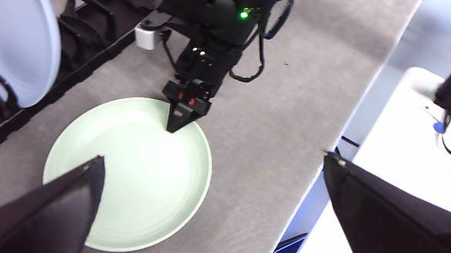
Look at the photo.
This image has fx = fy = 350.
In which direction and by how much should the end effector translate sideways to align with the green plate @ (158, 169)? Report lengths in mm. Left 73 millimetres.
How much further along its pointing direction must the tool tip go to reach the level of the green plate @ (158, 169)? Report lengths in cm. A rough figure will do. 28 centimetres.
